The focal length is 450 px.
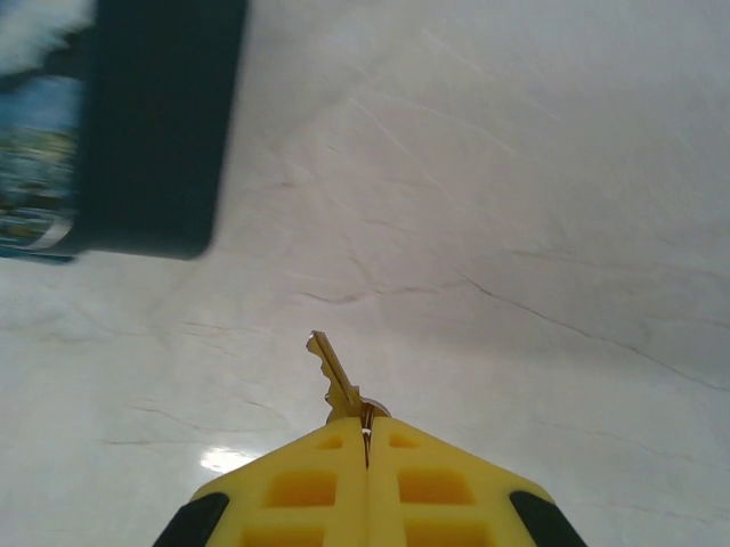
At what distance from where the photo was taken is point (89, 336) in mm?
209

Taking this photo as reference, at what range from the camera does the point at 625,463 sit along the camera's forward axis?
15.0 centimetres

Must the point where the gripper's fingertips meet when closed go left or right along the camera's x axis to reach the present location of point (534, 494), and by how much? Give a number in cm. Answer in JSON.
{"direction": "right", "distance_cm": 2.3}

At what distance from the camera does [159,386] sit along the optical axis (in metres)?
0.198

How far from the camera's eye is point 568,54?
0.522ft

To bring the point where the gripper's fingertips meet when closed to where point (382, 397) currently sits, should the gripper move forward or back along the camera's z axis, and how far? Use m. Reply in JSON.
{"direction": "forward", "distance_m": 0.079}

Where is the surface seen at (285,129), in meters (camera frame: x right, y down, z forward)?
(-0.031, -0.061, 0.187)

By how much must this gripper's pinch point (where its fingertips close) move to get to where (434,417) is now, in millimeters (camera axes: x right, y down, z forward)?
(26, 18, 74)

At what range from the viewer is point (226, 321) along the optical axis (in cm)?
19.1

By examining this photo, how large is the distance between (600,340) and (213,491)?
13.7 cm

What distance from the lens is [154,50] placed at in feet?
0.461

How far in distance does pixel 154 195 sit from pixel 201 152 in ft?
0.105

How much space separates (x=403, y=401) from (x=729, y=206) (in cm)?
12.8

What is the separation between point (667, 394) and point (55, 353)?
0.846 feet

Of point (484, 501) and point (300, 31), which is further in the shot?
point (300, 31)

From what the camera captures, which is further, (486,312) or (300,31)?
(300,31)

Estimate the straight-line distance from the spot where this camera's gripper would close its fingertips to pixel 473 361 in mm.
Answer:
82

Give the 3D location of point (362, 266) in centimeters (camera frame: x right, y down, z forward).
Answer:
(0.1, -0.4, 17.6)

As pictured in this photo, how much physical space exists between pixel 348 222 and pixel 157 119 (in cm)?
7.6

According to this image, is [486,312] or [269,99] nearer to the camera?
[486,312]

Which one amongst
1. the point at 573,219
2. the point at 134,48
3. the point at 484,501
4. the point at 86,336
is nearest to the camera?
the point at 484,501

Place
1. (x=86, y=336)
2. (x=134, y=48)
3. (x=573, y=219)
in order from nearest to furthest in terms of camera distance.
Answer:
(x=134, y=48) → (x=573, y=219) → (x=86, y=336)

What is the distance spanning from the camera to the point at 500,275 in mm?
163

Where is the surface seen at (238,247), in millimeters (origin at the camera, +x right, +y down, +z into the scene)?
(-51, -12, 190)

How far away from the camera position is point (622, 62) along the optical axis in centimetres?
15.5

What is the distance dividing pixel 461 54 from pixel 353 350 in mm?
121

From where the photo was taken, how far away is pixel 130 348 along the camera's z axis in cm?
20.3
